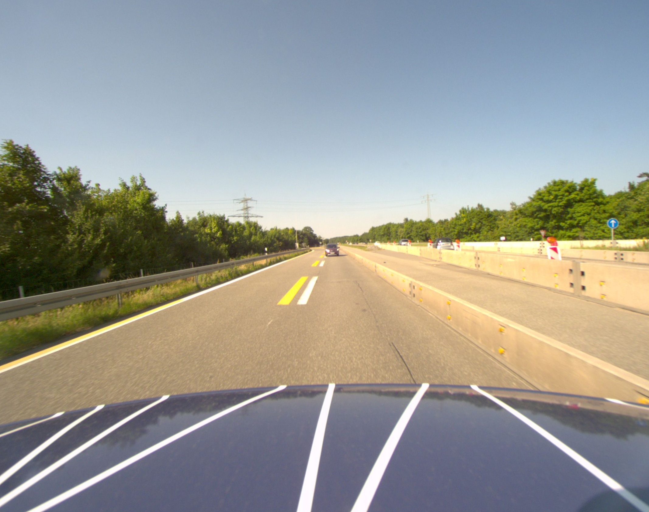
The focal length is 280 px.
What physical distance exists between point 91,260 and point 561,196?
46774 mm

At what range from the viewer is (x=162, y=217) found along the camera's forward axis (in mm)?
17317

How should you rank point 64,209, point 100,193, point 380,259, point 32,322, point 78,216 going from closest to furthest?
point 32,322
point 78,216
point 64,209
point 100,193
point 380,259

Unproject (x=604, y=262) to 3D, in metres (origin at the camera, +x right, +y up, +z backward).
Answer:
(13.38, -0.33, -12.83)

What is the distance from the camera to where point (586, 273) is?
244 inches

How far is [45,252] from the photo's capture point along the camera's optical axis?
9.04m

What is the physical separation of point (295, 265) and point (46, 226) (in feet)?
43.6

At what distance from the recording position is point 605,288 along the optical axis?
574 cm

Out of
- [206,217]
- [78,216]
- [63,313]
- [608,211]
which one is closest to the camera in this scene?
[63,313]

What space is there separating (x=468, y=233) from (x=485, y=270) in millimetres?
50006

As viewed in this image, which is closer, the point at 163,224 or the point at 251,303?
the point at 251,303

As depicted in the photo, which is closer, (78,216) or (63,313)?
(63,313)

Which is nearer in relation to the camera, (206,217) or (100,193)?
(100,193)

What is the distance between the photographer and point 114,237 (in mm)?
11728

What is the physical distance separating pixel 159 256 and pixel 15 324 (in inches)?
423

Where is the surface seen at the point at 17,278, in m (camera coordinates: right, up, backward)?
(-8.42, -0.59, -7.90)

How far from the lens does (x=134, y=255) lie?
481 inches

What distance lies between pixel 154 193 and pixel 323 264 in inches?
460

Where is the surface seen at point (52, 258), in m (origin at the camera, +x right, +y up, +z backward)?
(-9.57, -0.08, -10.06)

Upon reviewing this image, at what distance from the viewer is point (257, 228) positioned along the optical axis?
142 ft

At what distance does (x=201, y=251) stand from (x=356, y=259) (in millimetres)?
11795

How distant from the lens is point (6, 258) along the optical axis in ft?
26.5

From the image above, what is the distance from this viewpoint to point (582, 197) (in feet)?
113
